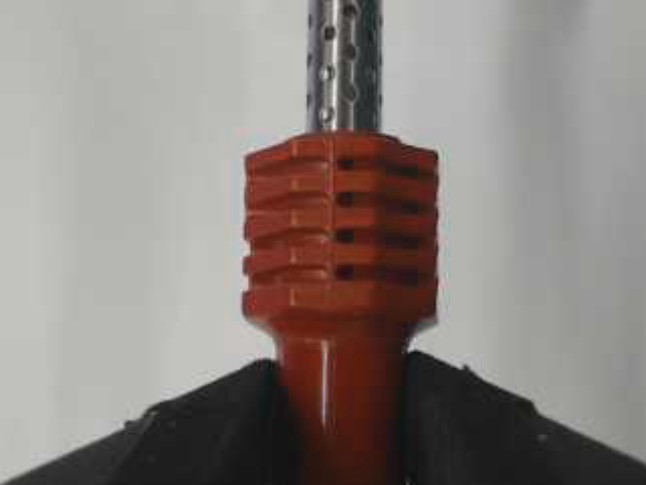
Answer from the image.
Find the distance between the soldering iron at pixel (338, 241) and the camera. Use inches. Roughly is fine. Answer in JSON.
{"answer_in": 6}

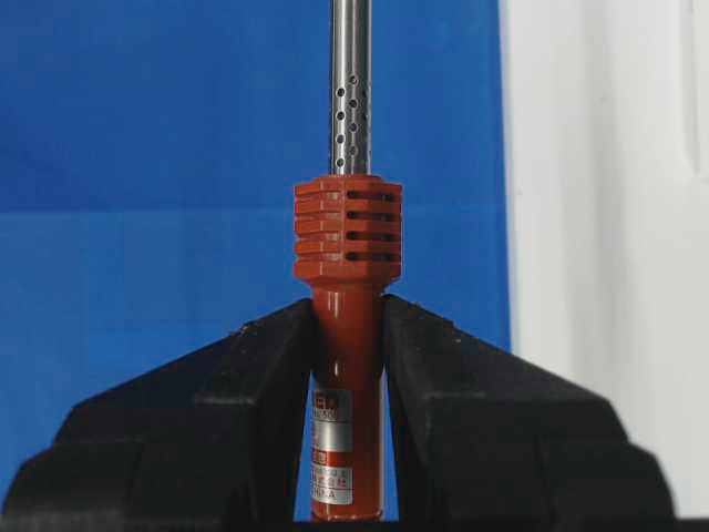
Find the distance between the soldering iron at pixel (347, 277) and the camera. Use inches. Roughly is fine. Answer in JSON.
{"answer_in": 6}

